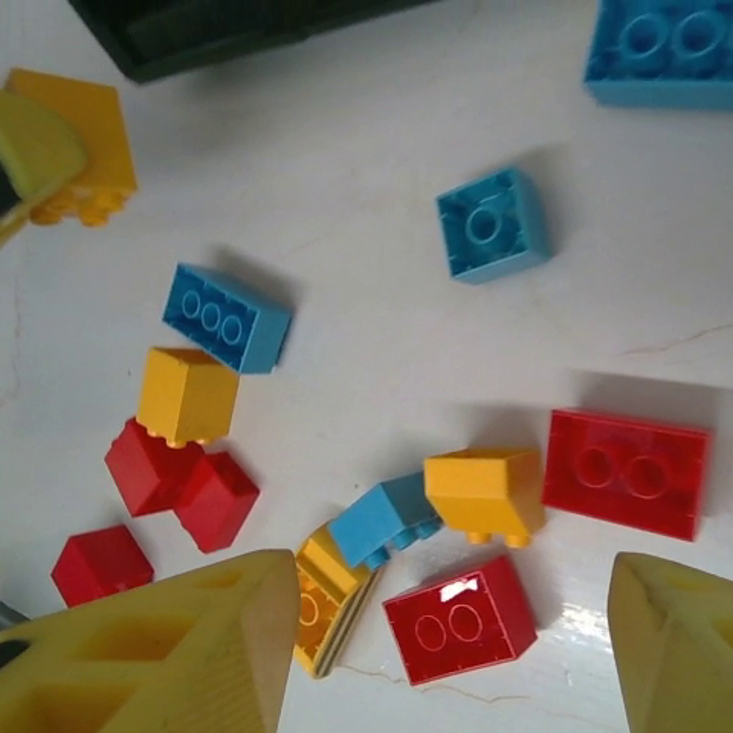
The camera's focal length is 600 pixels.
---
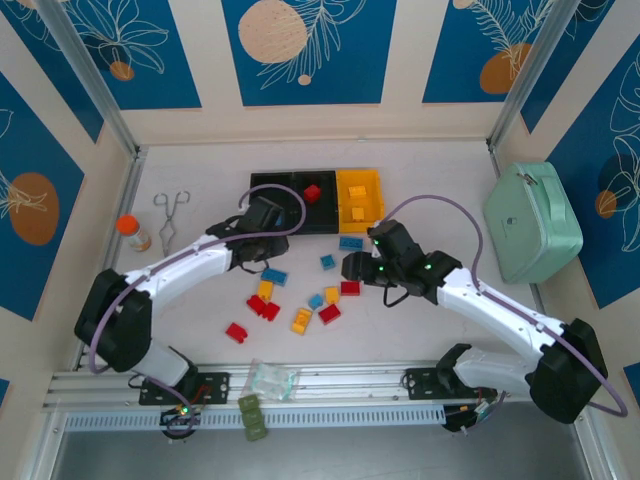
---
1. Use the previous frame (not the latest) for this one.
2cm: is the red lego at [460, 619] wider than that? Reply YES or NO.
YES.
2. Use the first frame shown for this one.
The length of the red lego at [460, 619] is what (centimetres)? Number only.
5
